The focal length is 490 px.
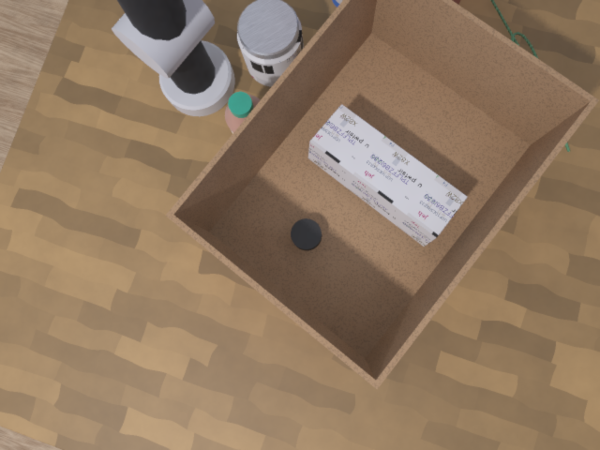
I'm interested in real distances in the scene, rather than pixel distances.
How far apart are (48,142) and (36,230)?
136mm

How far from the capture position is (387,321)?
69.3 cm

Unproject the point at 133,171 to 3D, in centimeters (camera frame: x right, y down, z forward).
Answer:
(-25.1, -8.1, 74.7)

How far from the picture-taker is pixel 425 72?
73.6 cm

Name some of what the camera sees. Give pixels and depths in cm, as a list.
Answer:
- box (384, 175): 65.2 cm
- jar (269, 38): 65.4 cm
- cap (306, 234): 69.1 cm

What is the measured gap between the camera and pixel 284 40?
2.139ft

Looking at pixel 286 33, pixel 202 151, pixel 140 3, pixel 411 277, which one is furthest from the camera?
pixel 202 151

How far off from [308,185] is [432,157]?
0.18 metres

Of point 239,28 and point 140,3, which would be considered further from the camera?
point 239,28

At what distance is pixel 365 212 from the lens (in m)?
0.71

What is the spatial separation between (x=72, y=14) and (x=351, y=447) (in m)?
0.78

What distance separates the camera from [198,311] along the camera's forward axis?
2.341 ft

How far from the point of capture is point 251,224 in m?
0.72

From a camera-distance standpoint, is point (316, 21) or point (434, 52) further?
point (316, 21)

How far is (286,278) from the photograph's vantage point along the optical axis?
27.92 inches

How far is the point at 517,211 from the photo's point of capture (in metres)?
0.70

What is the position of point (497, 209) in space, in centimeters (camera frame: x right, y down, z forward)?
(23.5, -1.8, 58.9)

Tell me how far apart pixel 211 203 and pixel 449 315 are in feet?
1.19
